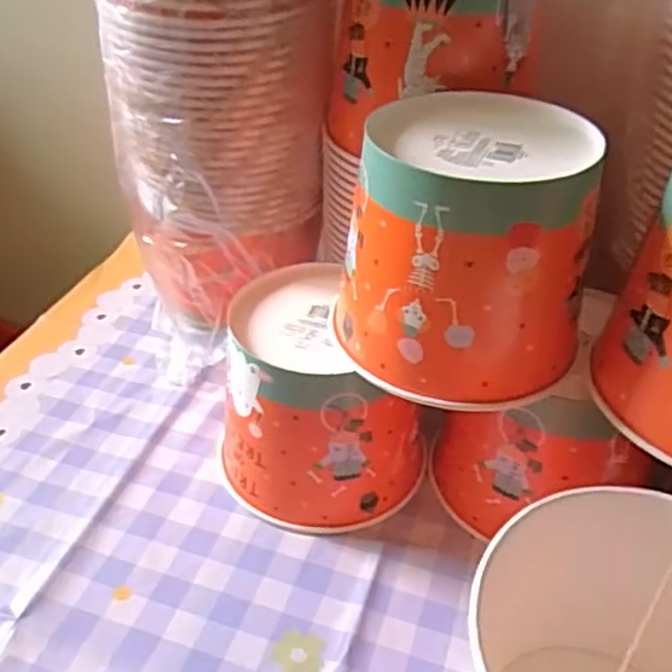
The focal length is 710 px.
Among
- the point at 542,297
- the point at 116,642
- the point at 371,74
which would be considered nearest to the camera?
the point at 542,297

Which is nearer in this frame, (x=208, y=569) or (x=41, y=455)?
(x=208, y=569)

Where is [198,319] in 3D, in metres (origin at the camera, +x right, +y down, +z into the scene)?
(-0.124, -0.015, 0.642)

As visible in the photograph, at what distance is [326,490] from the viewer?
1.620 ft

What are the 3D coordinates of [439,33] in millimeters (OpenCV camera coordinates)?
(66, -195, 459)

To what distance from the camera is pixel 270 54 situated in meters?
0.51

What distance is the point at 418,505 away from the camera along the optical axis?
53.3 cm

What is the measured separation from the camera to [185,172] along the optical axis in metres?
0.54

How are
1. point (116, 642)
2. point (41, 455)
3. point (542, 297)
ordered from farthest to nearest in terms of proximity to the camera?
point (41, 455), point (116, 642), point (542, 297)

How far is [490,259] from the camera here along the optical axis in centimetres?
37.0

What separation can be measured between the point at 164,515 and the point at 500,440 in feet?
0.82

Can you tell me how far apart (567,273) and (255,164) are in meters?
0.26

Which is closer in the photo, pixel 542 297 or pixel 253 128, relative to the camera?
pixel 542 297

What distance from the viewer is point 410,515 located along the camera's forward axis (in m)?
0.53

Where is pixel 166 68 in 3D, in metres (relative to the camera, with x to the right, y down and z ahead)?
(-0.116, -0.183, 0.488)

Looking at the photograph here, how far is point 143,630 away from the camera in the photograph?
454mm

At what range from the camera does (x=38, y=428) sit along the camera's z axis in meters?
0.60

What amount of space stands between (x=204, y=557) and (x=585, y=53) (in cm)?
65.1

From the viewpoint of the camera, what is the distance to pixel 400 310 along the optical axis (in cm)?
40.1

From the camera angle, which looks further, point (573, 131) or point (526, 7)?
point (526, 7)

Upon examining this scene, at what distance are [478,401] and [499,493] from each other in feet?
0.33

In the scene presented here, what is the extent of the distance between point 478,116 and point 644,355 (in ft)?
0.58

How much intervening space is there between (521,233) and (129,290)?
0.51m
